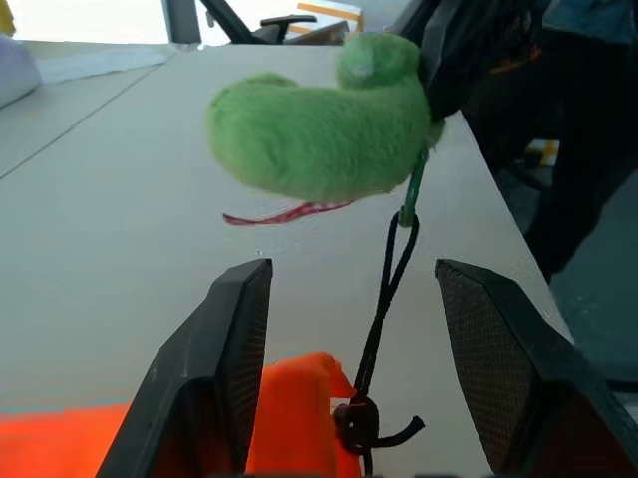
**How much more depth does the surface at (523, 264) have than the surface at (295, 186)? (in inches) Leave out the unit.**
5.5

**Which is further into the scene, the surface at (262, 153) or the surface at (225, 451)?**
surface at (262, 153)

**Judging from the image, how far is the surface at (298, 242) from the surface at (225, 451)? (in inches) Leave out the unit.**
7.1

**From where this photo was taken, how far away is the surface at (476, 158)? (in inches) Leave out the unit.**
13.7

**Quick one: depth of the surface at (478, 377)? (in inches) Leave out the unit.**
3.0

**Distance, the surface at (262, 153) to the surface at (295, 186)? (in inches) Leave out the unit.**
0.4

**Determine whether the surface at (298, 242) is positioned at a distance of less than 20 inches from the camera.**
Yes.

